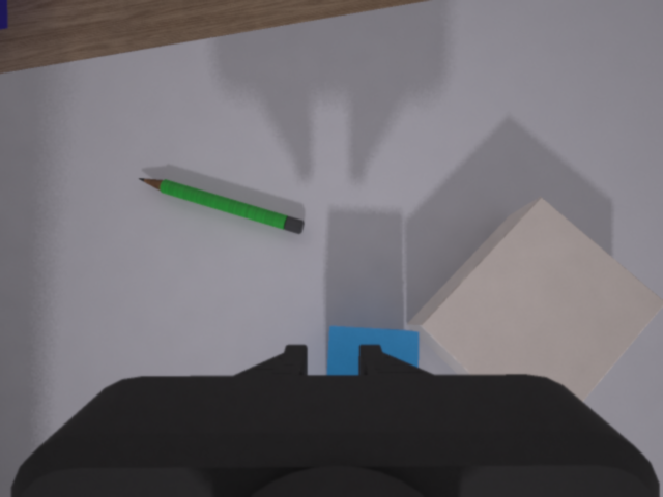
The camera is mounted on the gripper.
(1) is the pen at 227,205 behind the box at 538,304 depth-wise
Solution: Yes
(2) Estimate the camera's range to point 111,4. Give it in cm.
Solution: Looks like 129.7 centimetres.
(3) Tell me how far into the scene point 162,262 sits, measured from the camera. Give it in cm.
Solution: Around 23.5 centimetres.
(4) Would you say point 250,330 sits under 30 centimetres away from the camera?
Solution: Yes
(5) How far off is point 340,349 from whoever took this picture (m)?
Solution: It's 0.181 metres away.
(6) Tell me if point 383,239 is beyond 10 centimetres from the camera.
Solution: Yes
